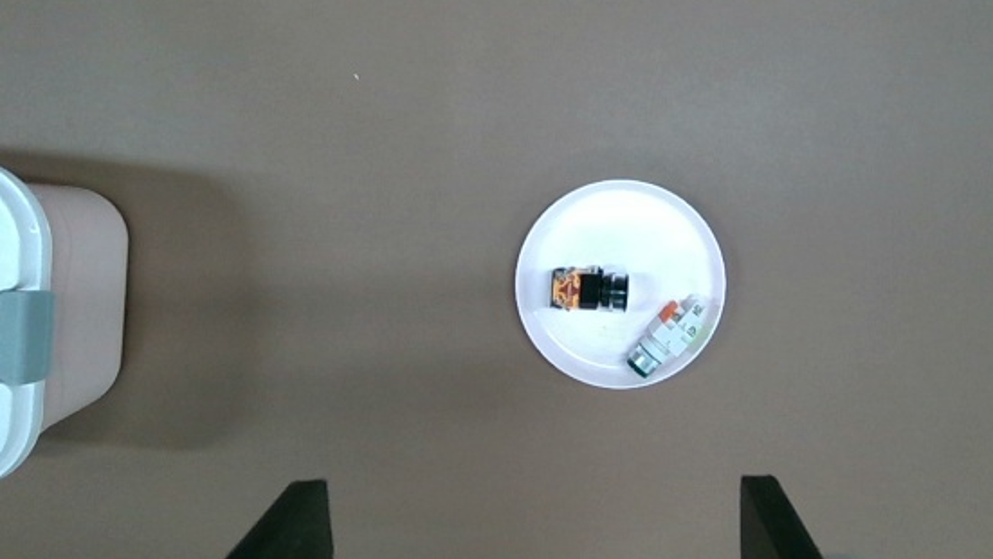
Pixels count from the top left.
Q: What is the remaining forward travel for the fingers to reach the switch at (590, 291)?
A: 0.438 m
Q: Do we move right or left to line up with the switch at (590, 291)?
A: right
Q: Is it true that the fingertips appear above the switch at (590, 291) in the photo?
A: no
